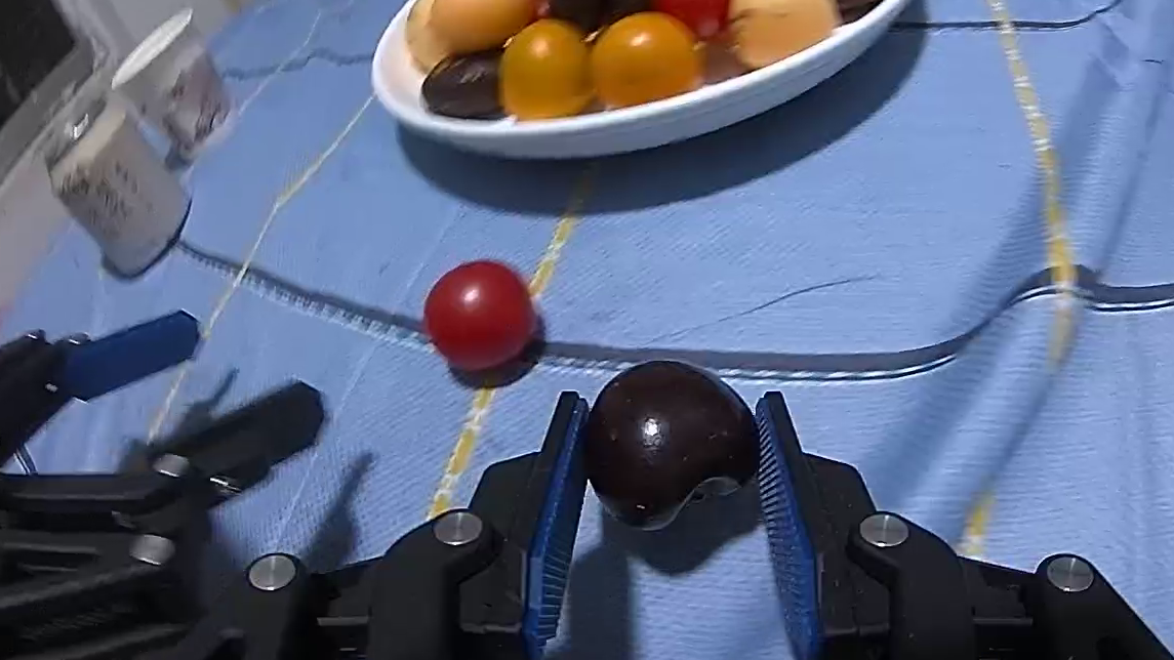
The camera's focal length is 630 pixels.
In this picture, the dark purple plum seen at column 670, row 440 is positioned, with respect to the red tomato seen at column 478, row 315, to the right.
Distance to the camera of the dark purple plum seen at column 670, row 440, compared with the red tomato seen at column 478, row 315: closer.
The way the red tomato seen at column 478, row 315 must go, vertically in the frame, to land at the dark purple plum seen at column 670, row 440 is down.
